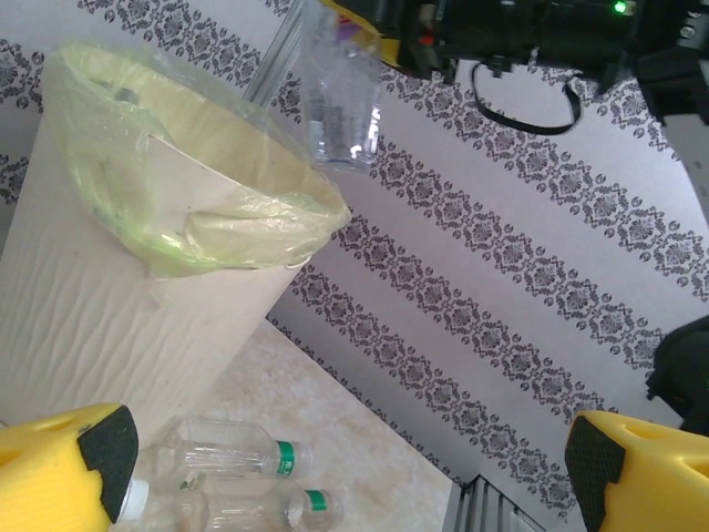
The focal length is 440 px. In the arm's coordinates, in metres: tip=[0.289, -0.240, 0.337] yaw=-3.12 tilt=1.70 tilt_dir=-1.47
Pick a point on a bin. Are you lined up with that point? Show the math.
Bin: pixel (171, 213)
Spot straight below the gripper: below the image
Gap right in the image ≈ -0.106 m
Gap up in the image ≈ 0.203 m
Image right, in the arm's axes = (cos(yaw), sin(yaw)) = (cos(-3.12), sin(-3.12)) = (-1.000, -0.022)
Image up, in the arm's axes = (-sin(yaw), cos(yaw)) = (0.022, -1.000)
Move = gap right * image right + gap up * image up = -0.106 * (-1.000, -0.022) + 0.203 * (0.022, -1.000) = (0.110, -0.201) m
Target = tip + move = (0.289, -0.240) + (0.110, -0.201) = (0.399, -0.441) m
Length of the move = sqrt(0.110^2 + (-0.201)^2) = 0.229 m
Lined up (within 0.02 m)? 0.229 >= 0.02, so no
